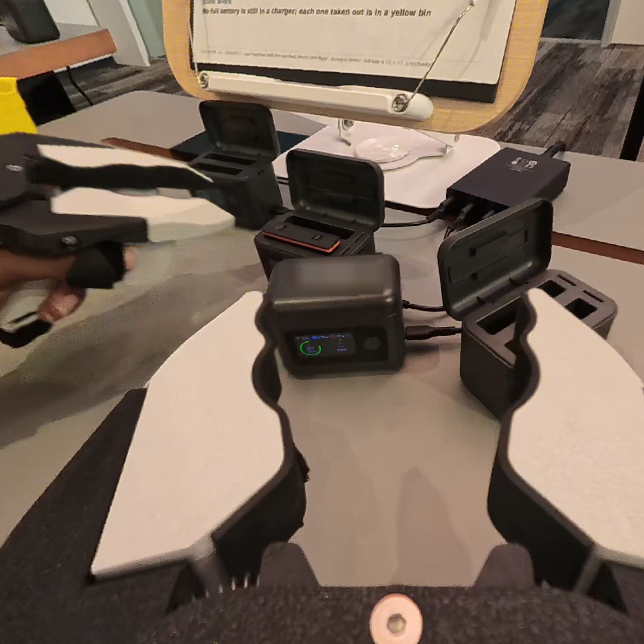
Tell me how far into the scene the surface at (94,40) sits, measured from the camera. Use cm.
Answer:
About 74.3 cm.
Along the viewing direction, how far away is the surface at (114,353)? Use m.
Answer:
About 0.323 m.
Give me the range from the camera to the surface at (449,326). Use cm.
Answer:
About 27.9 cm.
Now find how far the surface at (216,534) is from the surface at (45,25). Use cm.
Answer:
About 86.9 cm.
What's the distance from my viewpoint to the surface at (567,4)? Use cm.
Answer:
About 302.8 cm.
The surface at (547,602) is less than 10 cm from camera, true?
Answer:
Yes.
